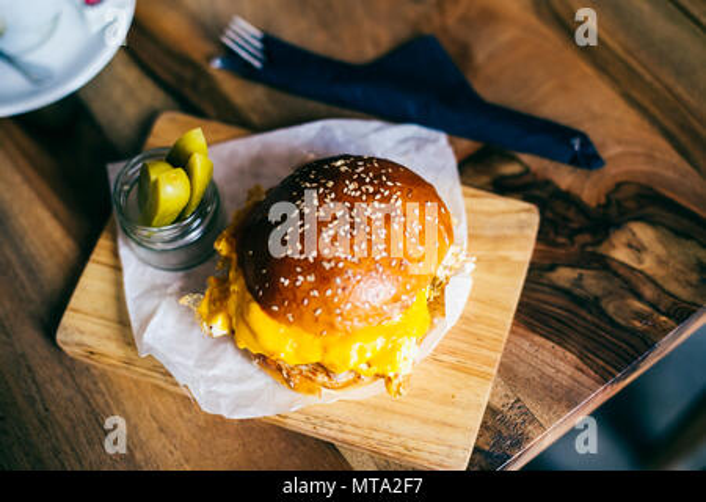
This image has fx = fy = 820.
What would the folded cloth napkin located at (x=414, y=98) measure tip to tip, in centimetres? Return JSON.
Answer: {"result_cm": 22.2}
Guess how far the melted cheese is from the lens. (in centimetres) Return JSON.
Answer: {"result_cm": 36.7}
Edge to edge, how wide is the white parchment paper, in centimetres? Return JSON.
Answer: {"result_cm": 17.6}
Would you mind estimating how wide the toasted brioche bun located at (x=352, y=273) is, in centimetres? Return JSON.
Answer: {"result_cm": 9.4}
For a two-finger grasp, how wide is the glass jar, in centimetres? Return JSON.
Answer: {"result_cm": 6.0}
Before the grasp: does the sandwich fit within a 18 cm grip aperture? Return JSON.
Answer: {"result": true}
